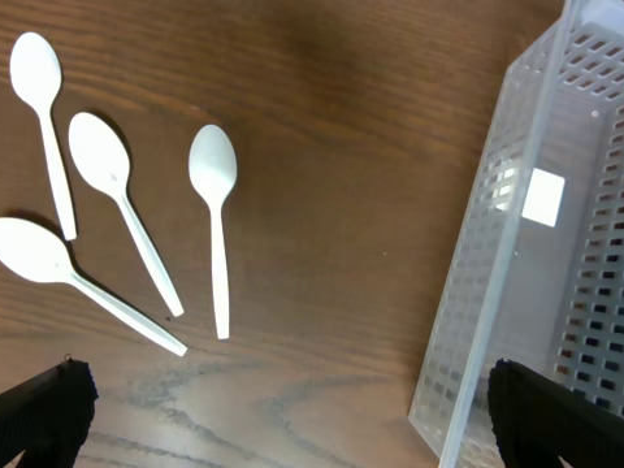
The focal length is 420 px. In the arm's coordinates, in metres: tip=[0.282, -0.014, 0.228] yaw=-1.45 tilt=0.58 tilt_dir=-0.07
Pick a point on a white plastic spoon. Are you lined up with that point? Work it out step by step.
White plastic spoon: pixel (212, 161)
Going straight down, the gripper lands at: (248, 311)
Gap right in the image ≈ -0.030 m
Gap up in the image ≈ 0.115 m
Image right, in the arm's axes = (cos(yaw), sin(yaw)) = (cos(-1.45), sin(-1.45)) = (0.121, -0.993)
Image up, in the arm's axes = (-sin(yaw), cos(yaw)) = (0.993, 0.121)
Move = gap right * image right + gap up * image up = -0.030 * (0.121, -0.993) + 0.115 * (0.993, 0.121) = (0.111, 0.044) m
New position = tip + move = (0.282, -0.014) + (0.111, 0.044) = (0.393, 0.030) m
Distance to move = sqrt(0.111^2 + 0.044^2) = 0.119 m
Lined up (within 0.02 m)? 0.119 >= 0.02, so no
